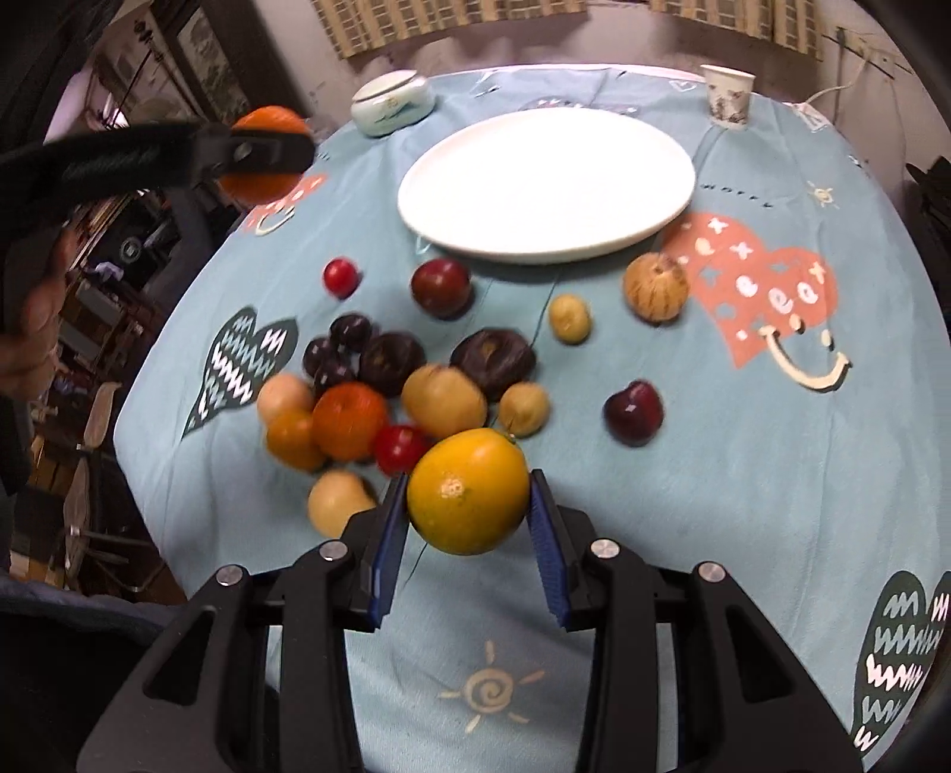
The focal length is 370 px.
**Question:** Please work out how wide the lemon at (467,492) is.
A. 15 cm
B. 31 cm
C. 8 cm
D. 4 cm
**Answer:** D

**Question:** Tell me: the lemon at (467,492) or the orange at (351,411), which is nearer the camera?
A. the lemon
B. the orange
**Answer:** A

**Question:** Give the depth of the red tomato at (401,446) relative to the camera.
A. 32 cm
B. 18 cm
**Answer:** B

